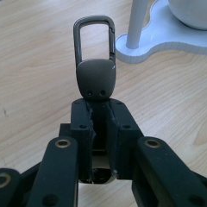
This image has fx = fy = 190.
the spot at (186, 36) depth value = 33 cm
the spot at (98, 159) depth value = 11 cm
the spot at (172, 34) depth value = 33 cm
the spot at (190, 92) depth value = 28 cm
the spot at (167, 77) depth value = 29 cm
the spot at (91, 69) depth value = 11 cm
